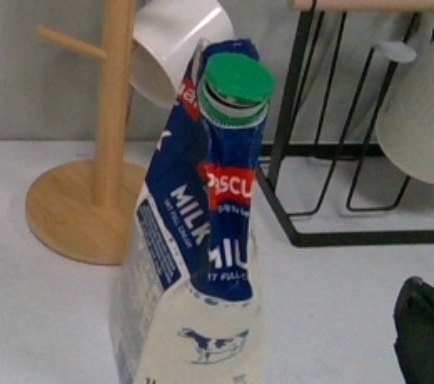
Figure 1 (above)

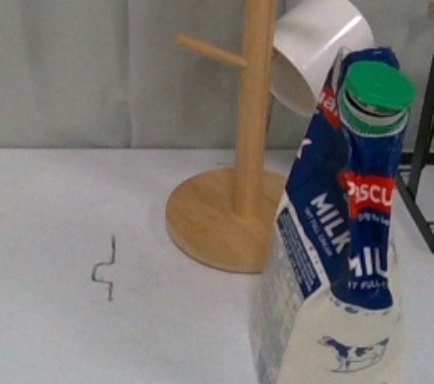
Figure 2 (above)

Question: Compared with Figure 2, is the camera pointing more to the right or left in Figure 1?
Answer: right

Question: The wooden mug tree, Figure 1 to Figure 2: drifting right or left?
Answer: right

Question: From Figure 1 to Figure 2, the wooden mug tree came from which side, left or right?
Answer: left

